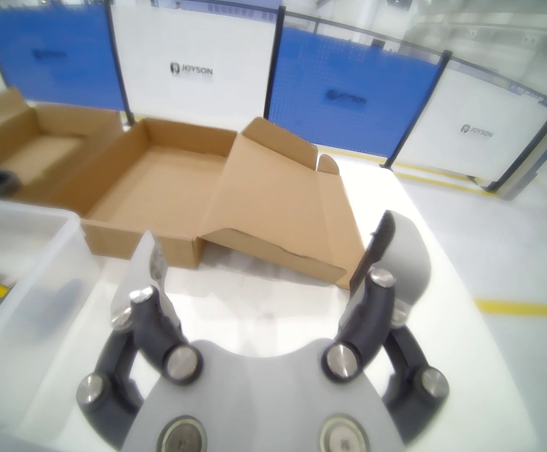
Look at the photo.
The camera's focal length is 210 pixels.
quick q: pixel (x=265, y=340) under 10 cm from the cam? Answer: no
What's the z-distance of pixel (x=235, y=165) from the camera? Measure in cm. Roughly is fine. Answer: 38
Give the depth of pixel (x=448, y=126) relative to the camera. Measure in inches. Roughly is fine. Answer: 86
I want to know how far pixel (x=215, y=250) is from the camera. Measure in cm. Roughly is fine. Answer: 32
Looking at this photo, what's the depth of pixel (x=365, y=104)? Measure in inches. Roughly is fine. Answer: 80
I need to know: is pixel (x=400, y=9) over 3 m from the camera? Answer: no
